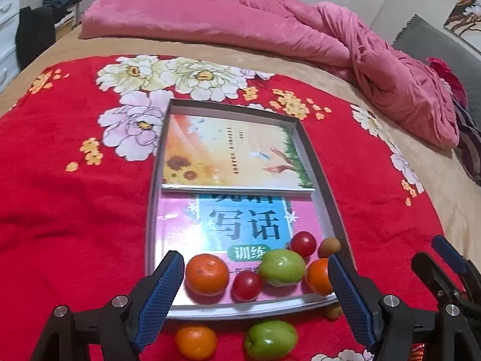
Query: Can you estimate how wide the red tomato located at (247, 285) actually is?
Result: 3 centimetres
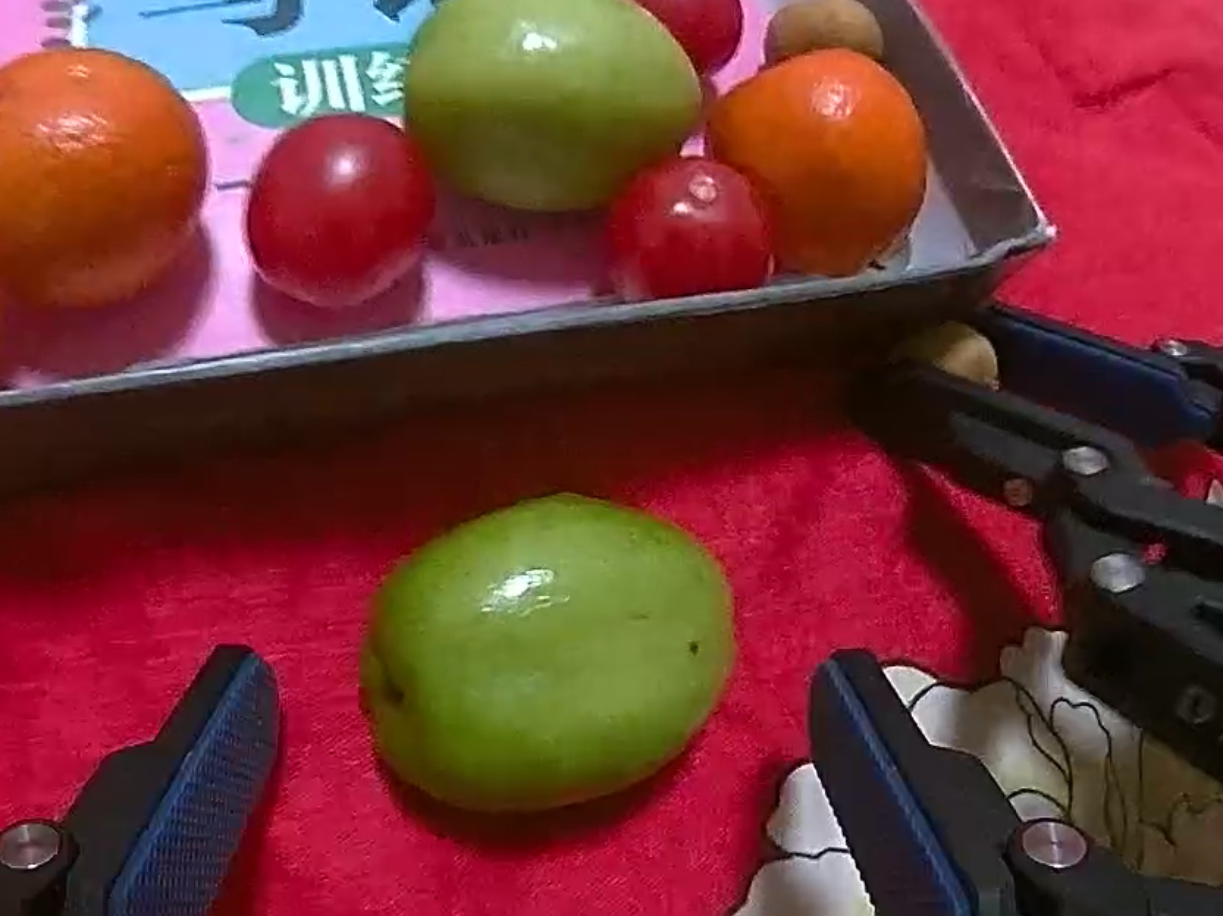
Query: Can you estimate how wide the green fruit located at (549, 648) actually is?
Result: 5 centimetres
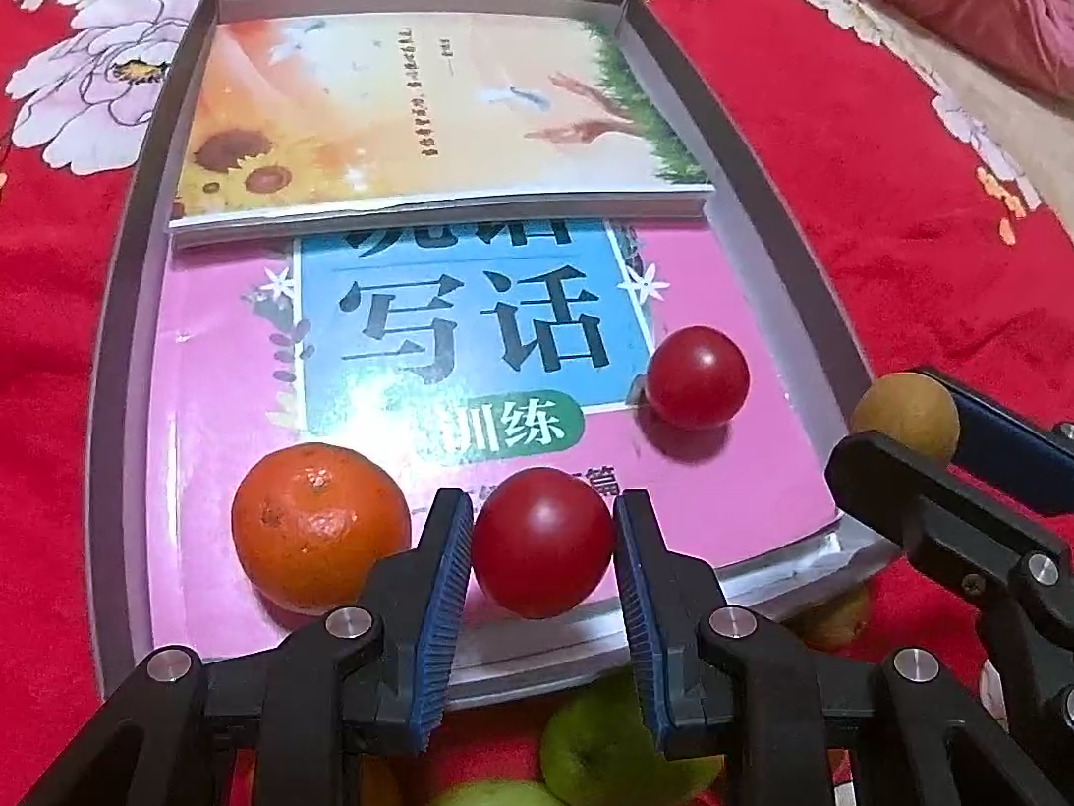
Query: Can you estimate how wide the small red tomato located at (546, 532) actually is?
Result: 3 centimetres
